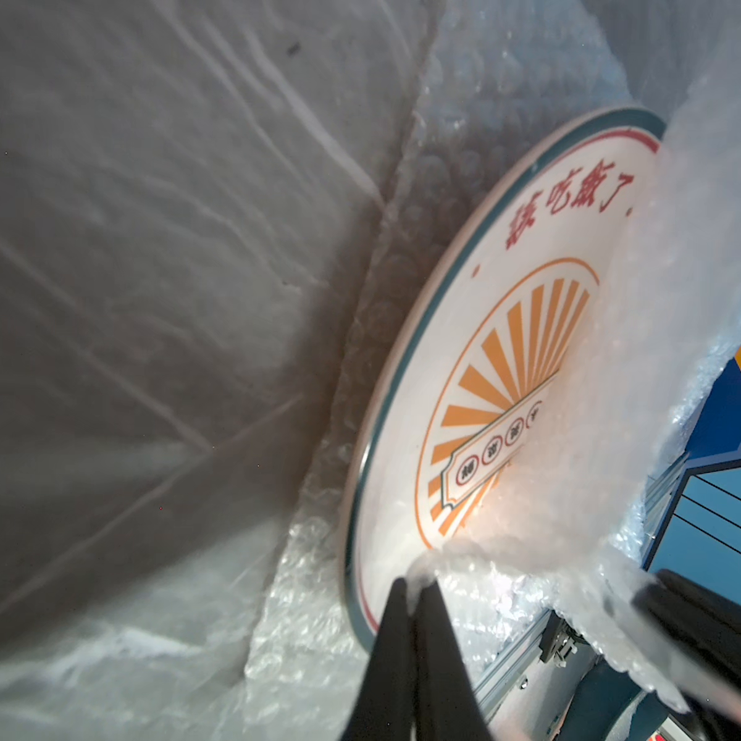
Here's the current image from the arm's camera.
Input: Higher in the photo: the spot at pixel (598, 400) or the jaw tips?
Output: the spot at pixel (598, 400)
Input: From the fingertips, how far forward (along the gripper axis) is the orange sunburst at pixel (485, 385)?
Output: 5.2 centimeters
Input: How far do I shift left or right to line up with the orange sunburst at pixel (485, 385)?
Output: right by 2.1 centimeters
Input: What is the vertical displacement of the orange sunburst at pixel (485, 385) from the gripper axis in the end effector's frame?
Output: up by 2.3 centimeters
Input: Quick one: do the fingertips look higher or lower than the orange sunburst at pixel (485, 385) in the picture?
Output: lower
